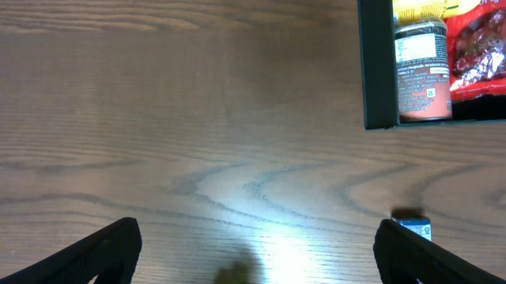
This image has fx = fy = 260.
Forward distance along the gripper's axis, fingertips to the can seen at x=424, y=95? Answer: About 18.9 cm.
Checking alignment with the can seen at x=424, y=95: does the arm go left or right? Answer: Right.
